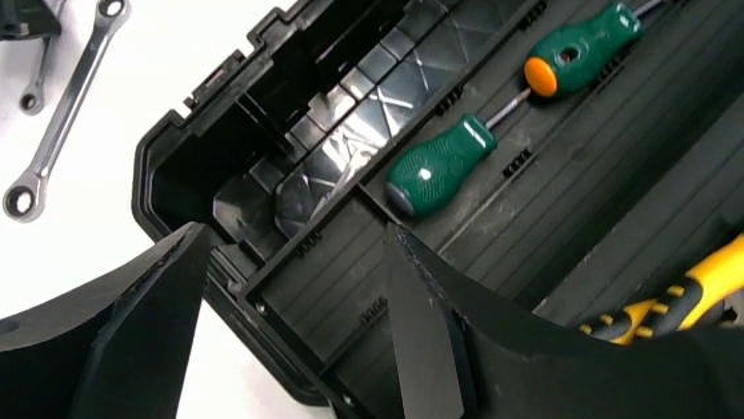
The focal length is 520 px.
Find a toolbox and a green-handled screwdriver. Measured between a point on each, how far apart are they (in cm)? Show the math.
Toolbox: pixel (608, 187), depth: about 27.0 cm
Green-handled screwdriver: pixel (564, 63), depth: about 26.3 cm
Gap across the image: about 6.8 cm
Depth gap = 27.0 - 26.3 = 0.7 cm
Straight-line distance = sqrt(gap across the image^2 + depth gap^2) = sqrt(6.8^2 + 0.7^2) = 6.8 cm
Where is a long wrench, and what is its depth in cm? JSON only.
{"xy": [26, 196], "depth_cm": 47.7}
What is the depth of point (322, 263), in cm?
29.0
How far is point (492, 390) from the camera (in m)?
0.062
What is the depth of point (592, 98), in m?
0.279
